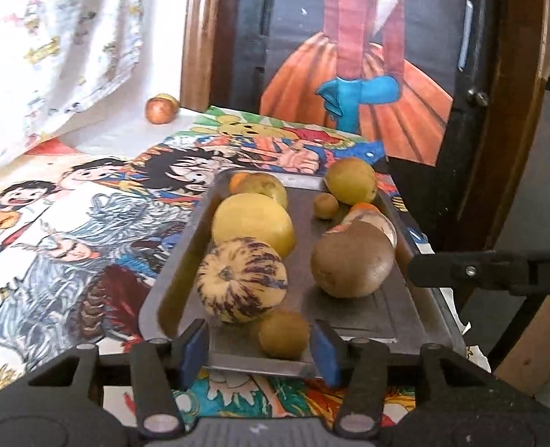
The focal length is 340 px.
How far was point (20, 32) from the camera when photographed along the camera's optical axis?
0.255m

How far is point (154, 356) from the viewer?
86 millimetres

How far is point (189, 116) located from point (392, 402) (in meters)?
0.725

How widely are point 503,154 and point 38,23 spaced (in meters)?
1.076

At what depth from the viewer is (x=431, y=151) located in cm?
99.2

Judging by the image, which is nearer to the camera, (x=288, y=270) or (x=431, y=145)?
(x=288, y=270)

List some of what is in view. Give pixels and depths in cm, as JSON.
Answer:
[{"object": "brown fruit", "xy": [351, 262], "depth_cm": 21.4}, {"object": "red apple", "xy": [161, 109], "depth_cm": 63.4}, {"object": "striped melon", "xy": [241, 280], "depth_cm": 17.6}, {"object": "yellow round fruit", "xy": [253, 226], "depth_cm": 22.8}, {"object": "grey metal tray", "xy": [351, 320], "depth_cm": 21.5}, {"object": "yellow-green fruit", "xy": [351, 181], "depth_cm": 34.9}]

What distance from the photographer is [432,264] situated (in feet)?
0.516

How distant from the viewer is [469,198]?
0.988 meters

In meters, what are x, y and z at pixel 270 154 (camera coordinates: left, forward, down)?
(0.006, 0.510, -0.107)

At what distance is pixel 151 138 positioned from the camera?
55.4 cm

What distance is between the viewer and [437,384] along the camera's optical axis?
0.069 m

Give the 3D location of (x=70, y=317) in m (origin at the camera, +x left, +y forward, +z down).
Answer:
(0.119, 0.163, 0.053)

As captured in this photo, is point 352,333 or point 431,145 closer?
point 352,333

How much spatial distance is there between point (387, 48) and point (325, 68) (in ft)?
0.662

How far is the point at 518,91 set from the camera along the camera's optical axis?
0.705 meters
